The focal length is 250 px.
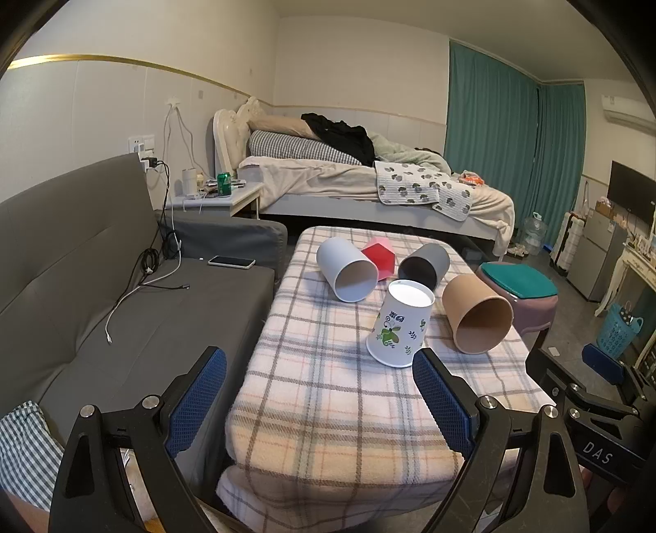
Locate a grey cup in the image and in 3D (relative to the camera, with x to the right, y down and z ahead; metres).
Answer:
(422, 265), at (0.176, -0.027, 0.400)

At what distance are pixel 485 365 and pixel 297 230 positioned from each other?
160.2cm

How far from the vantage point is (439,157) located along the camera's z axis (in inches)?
65.39

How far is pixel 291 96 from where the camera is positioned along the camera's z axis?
2.333 metres

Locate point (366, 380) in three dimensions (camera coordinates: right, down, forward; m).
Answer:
(0.052, 0.107, 0.254)

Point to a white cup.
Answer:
[347, 269]

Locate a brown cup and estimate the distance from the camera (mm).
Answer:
(478, 320), 321 mm

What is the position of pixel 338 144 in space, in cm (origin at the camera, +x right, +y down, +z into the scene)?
(13.4, -94.2, 156.0)

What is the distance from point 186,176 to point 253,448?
127.6 cm

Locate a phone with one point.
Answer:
[232, 261]

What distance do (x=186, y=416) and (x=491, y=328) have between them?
36.7 centimetres

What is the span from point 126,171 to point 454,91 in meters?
3.406

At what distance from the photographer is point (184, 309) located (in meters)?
0.635

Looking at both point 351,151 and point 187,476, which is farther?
point 351,151

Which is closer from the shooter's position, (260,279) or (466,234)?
(260,279)

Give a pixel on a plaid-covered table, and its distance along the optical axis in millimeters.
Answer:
[328, 394], 236 millimeters

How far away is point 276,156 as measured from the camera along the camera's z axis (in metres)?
1.555

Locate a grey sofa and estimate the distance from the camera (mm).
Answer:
[103, 295], 556 mm

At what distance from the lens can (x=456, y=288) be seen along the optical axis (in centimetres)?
31.3

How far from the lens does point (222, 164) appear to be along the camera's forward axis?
55.58 inches

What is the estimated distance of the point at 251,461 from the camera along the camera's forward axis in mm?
169

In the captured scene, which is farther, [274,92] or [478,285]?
[274,92]

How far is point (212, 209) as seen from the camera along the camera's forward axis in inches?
40.90
